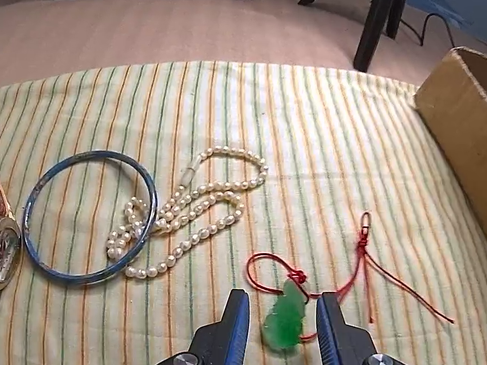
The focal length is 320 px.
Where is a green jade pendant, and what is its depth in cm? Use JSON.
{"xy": [283, 324], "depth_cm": 13.1}
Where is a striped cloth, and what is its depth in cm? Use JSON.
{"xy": [364, 144], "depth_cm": 20.3}
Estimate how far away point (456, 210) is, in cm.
19.9
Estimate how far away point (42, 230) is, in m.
0.12
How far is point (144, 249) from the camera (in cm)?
13.2
